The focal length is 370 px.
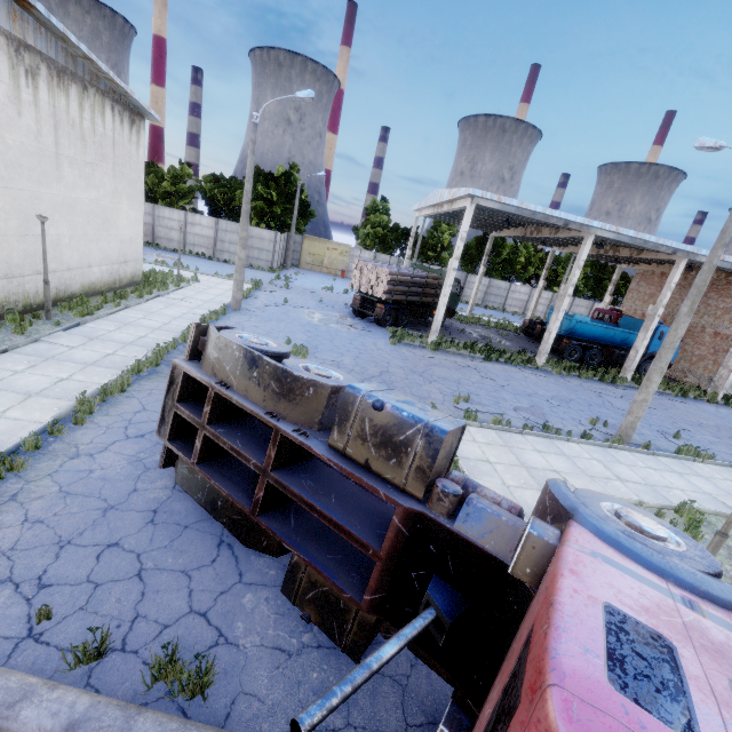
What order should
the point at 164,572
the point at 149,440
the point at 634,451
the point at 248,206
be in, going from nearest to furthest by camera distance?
the point at 164,572
the point at 149,440
the point at 634,451
the point at 248,206

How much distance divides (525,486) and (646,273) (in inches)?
1295

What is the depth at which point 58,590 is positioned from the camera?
176 inches

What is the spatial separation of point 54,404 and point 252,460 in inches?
236

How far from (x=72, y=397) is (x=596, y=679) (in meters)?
10.3

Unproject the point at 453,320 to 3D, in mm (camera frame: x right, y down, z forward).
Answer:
(7422, -3832, 31047)

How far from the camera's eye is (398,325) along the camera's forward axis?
23.5 m

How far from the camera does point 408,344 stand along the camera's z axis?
20.0m

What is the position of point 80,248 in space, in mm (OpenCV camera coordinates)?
(-11354, -4665, 14562)

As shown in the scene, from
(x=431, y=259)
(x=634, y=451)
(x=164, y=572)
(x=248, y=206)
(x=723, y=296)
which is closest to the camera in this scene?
(x=164, y=572)

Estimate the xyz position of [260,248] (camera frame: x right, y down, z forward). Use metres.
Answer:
(-10.23, -11.34, 35.41)

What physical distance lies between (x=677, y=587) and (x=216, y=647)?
15.1 feet

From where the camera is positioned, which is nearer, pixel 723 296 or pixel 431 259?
pixel 723 296

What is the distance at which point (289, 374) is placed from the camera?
5.07m

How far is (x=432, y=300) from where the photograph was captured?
2461 cm

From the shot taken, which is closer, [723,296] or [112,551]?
[112,551]

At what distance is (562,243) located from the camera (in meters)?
29.7

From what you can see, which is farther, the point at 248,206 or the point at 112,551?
the point at 248,206

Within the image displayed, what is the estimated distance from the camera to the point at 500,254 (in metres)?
50.3

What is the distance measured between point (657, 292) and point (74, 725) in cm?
3975

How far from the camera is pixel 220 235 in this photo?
3488 cm

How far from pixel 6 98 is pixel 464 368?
60.7 ft

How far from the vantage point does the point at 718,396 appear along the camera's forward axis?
2417 cm
